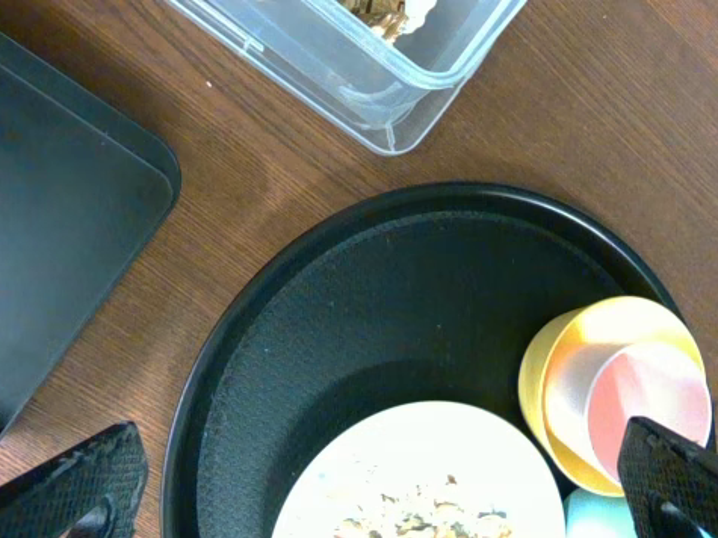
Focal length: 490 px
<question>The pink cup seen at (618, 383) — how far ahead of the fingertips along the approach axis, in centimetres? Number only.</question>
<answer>12.6</answer>
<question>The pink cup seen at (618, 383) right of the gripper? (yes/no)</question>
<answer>Yes.</answer>
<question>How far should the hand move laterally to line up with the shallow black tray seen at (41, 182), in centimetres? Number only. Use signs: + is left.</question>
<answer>+18.4</answer>
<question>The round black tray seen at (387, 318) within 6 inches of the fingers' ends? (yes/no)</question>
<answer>No.</answer>
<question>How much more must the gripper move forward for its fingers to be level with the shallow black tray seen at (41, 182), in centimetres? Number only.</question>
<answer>18.4</answer>
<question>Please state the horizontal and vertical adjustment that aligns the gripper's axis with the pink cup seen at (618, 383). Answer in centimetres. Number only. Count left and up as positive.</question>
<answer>-11.8, -8.6</answer>
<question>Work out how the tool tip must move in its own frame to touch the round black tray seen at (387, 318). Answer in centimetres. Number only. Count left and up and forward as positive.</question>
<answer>-0.1, -8.8, +19.3</answer>
